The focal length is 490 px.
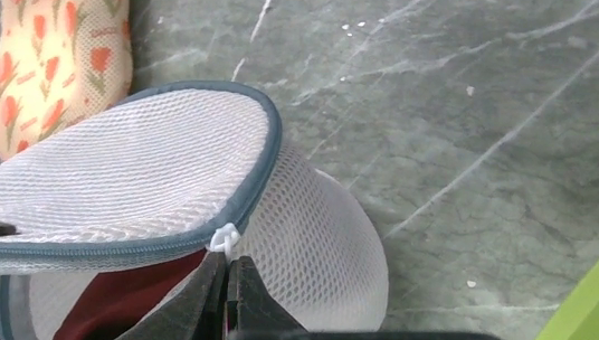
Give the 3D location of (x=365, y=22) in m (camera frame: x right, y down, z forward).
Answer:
(0.042, -0.095, 0.327)

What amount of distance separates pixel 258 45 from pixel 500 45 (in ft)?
0.534

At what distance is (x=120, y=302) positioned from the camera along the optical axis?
176mm

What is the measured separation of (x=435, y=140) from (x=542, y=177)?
0.194ft

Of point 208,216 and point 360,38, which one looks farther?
point 360,38

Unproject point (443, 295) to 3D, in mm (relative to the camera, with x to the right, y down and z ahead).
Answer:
(79, 70, 275)

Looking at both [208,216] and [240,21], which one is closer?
[208,216]

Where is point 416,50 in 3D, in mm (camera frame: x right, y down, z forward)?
(70, -72, 309)

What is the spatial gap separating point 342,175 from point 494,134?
0.295 feet

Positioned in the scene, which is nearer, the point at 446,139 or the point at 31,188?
the point at 31,188

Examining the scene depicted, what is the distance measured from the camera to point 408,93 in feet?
1.002

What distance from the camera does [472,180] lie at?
0.918 feet

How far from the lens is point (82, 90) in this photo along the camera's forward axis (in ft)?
1.240

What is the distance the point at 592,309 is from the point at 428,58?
17.3 centimetres

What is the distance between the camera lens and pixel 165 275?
0.174m

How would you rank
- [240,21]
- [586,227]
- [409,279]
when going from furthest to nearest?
[240,21], [409,279], [586,227]

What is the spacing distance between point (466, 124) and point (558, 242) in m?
0.078

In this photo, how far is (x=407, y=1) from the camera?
31.7 centimetres

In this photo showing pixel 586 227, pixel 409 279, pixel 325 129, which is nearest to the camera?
pixel 586 227

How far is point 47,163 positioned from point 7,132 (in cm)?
27.4

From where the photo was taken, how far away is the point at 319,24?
0.343 m

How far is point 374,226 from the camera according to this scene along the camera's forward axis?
0.299 meters

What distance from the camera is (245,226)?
6.27 inches
